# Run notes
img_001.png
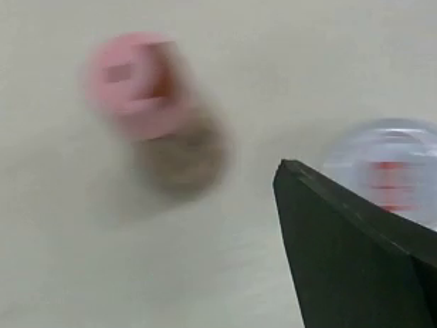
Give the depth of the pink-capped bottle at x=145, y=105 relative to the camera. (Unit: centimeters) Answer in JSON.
{"value_cm": 27.2}
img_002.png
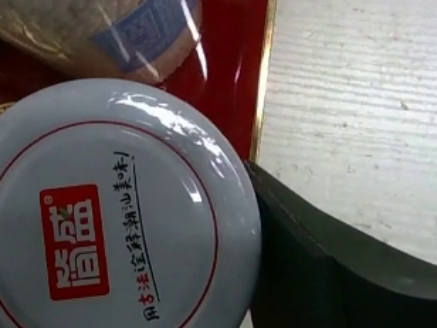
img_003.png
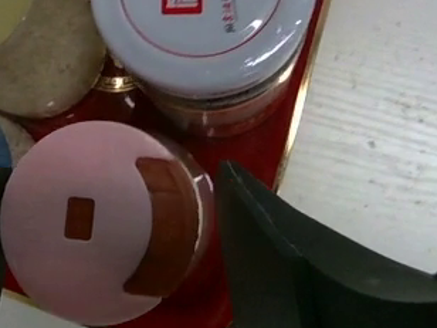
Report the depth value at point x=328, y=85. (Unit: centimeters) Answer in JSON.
{"value_cm": 24.3}
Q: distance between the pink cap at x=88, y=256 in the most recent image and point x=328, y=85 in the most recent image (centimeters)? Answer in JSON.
{"value_cm": 15.7}
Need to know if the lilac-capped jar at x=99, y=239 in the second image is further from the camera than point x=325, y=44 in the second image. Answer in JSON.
{"value": false}
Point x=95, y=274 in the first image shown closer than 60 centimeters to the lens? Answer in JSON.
{"value": true}
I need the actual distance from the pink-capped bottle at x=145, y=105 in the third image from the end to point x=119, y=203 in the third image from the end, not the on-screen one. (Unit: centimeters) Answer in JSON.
{"value_cm": 10.6}
